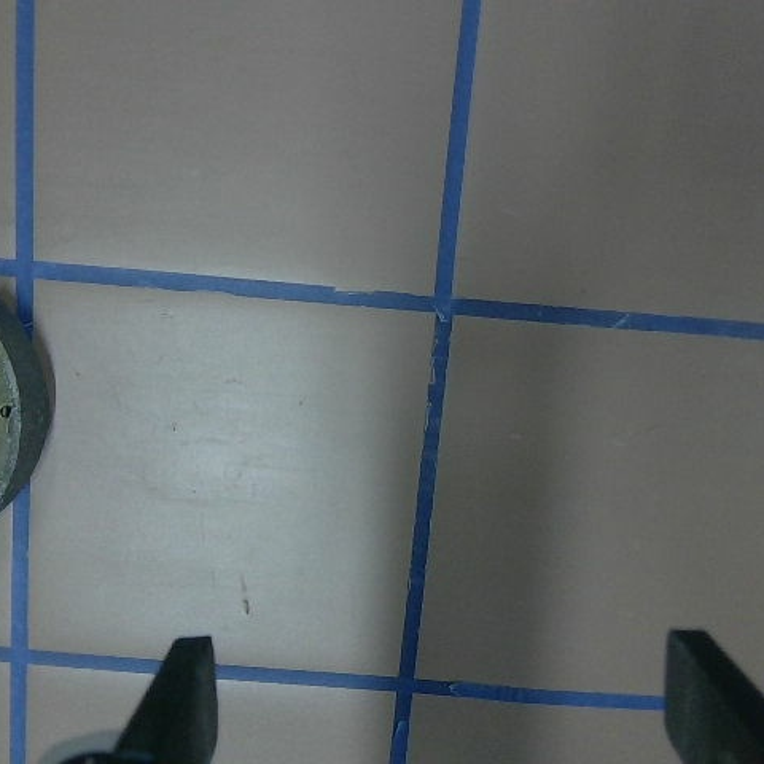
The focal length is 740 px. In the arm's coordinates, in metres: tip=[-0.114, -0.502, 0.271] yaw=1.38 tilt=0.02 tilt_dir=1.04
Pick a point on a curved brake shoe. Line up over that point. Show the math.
Curved brake shoe: at (3, 393)
Going straight down, the gripper lands at: (394, 426)
Gap right in the image: about -0.217 m
Gap up in the image: about 0.028 m
Image right, in the arm's axes = (cos(yaw), sin(yaw)) = (cos(1.38), sin(1.38)) = (0.190, 0.982)
Image up, in the arm's axes = (-sin(yaw), cos(yaw)) = (-0.982, 0.190)
Move = gap right * image right + gap up * image up = -0.217 * (0.190, 0.982) + 0.028 * (-0.982, 0.190) = (-0.069, -0.208) m
New position = tip + move = (-0.114, -0.502) + (-0.069, -0.208) = (-0.183, -0.710) m
Distance to move = sqrt((-0.069)^2 + (-0.208)^2) = 0.219 m
Lined up already (within 0.02 m)? 0.219 >= 0.02, so no
